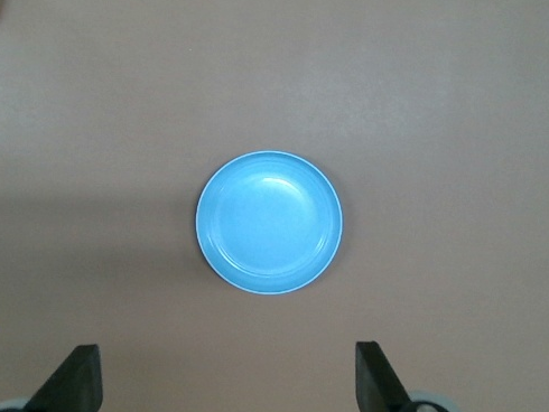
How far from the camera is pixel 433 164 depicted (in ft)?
1.97

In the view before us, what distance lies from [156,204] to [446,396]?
1.660 ft

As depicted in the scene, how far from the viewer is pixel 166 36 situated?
57.3cm

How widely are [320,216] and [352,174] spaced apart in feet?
0.24

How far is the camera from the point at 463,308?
24.81 inches

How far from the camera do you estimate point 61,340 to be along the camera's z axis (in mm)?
632

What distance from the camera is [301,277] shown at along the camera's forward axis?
0.60m

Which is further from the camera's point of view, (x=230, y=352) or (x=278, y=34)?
(x=230, y=352)

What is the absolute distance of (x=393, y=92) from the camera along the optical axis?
1.926 ft

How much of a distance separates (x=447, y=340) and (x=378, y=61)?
1.340 ft

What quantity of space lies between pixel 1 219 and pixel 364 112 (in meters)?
0.54

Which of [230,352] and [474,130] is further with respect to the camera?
[230,352]

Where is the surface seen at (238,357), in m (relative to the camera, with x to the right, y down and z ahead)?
(-0.054, 0.221, 0.638)

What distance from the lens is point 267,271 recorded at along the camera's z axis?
2.007ft

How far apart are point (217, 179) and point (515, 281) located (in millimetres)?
443

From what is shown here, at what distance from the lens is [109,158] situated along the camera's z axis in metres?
0.59

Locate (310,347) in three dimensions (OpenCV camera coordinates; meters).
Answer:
(0.052, 0.205, 0.636)

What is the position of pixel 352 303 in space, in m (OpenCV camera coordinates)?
(0.110, 0.139, 0.627)

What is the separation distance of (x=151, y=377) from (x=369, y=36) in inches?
22.68

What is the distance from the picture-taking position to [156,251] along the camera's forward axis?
614mm
